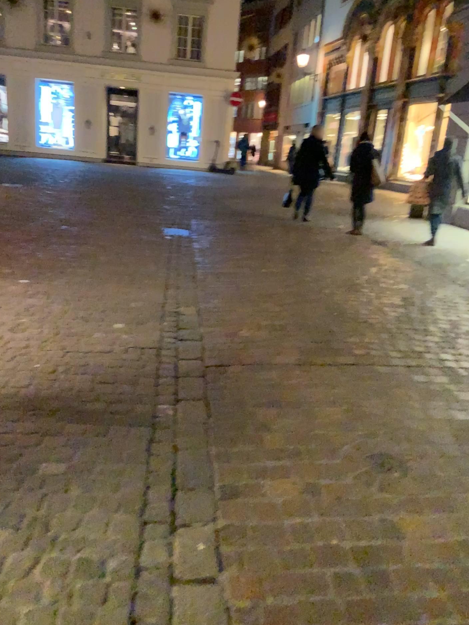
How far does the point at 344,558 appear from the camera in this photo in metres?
1.74

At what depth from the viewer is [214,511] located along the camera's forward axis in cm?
192

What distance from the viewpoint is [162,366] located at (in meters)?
3.05

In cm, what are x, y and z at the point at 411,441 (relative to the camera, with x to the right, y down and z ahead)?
(82, 60, 247)

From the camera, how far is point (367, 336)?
12.4 ft

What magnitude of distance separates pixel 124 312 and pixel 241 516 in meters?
2.25

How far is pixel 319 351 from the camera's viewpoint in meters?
3.43

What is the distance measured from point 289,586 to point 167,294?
119 inches

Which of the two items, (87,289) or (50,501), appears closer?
(50,501)

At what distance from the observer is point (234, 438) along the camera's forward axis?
93.7 inches

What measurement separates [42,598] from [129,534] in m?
0.34

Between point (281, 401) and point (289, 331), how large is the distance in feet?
3.47

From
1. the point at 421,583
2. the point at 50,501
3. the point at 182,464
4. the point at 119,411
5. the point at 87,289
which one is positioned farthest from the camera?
the point at 87,289

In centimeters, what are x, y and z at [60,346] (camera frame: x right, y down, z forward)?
(-103, 20, 314)

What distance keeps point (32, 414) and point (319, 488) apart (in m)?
1.31

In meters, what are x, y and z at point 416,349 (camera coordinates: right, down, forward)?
(1.26, 0.26, 3.67)

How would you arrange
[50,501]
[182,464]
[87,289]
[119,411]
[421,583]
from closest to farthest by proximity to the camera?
[421,583]
[50,501]
[182,464]
[119,411]
[87,289]

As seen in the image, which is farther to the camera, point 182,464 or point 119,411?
point 119,411

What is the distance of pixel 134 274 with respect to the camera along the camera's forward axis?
4842 mm

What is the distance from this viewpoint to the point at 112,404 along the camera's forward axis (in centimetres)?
258

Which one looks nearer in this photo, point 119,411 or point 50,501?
point 50,501

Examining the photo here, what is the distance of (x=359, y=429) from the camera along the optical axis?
254cm

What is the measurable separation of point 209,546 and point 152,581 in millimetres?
229
